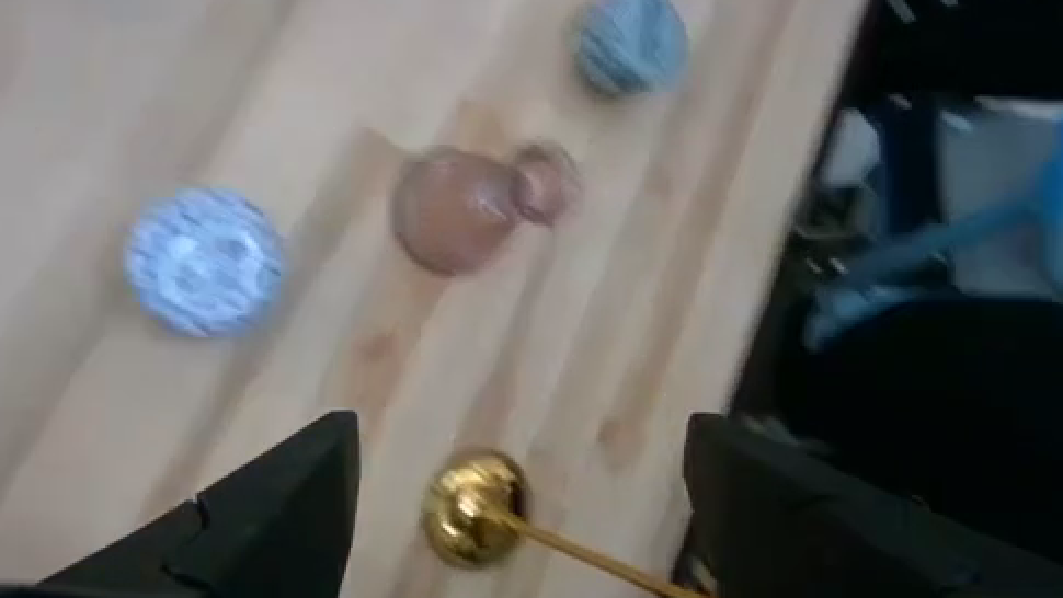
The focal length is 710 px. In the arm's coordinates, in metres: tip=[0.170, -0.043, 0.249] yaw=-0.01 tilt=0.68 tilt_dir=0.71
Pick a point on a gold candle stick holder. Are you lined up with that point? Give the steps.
Gold candle stick holder: at (478, 526)
Going straight down, the gripper lands at: (199, 397)
Offset right in the image ~ 0.146 m
Offset up in the image ~ -0.072 m
Image right, in the arm's axes = (cos(yaw), sin(yaw)) = (cos(-0.01), sin(-0.01)) = (1.000, -0.010)
Image up, in the arm's axes = (-sin(yaw), cos(yaw)) = (0.010, 1.000)
Move = offset right * image right + offset up * image up = 0.146 * (1.000, -0.010) + (-0.072) * (0.010, 1.000) = (0.145, -0.073) m
Target = tip + move = (0.170, -0.043) + (0.145, -0.073) = (0.315, -0.116) m
Length of the move = sqrt(0.145**2 + (-0.073)**2) = 0.162 m
Lined up (within 0.02 m)? 0.162 >= 0.02, so no
